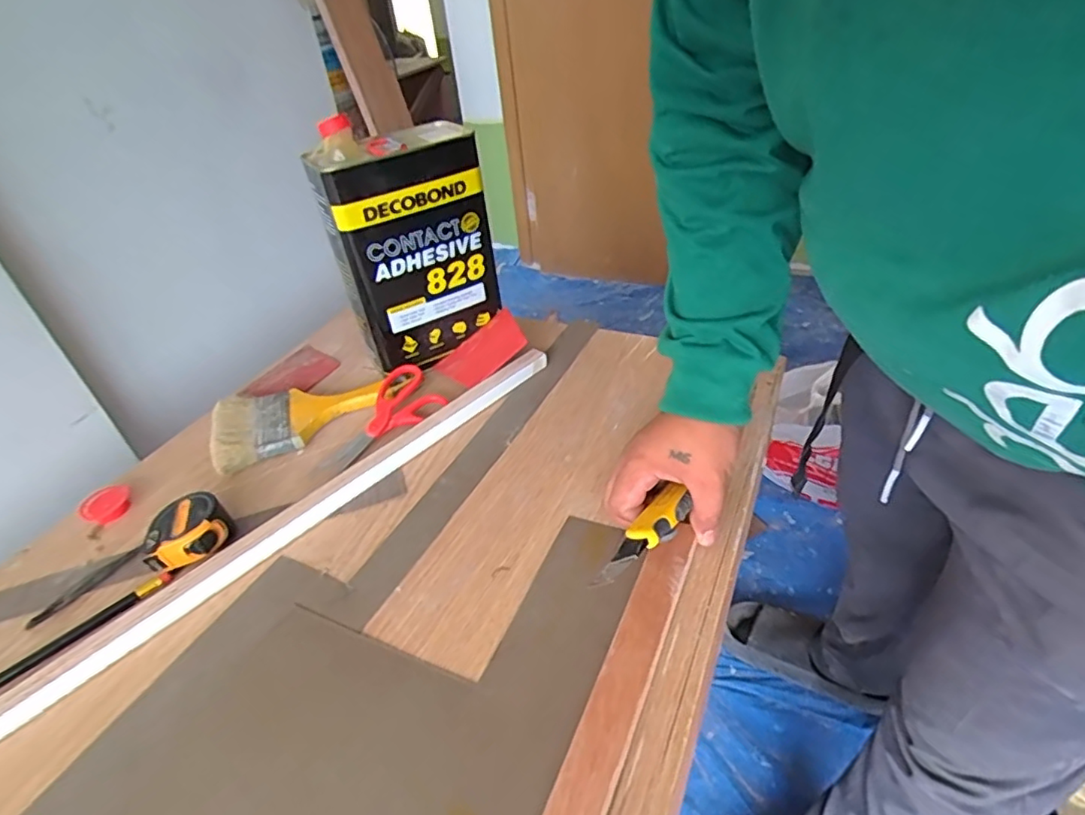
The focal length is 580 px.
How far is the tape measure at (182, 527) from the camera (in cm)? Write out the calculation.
Endpoints: (143, 562), (227, 511)
True span ≈ 8.7 cm
Span in the image = √((227 − 143)² + (562 − 511)²) = 98 px
Distance = focal length × true span / span in the image = 580 × 8.7 / 98 = 51.5 cm
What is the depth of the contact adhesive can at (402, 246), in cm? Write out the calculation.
Endpoints: (386, 133), (424, 367)
True span ≈ 26.7 cm
Span in the image = √((424 − 386)² + (367 − 133)²) = 237 px
Distance = focal length × true span / span in the image = 580 × 26.7 / 237 = 65.3 cm
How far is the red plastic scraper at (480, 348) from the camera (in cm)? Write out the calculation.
Endpoints: (445, 376), (514, 318)
True span ≈ 10.6 cm
Span in the image = √((514 − 445)² + (376 − 318)²) = 90 px
Distance = focal length × true span / span in the image = 580 × 10.6 / 90 = 68.3 cm
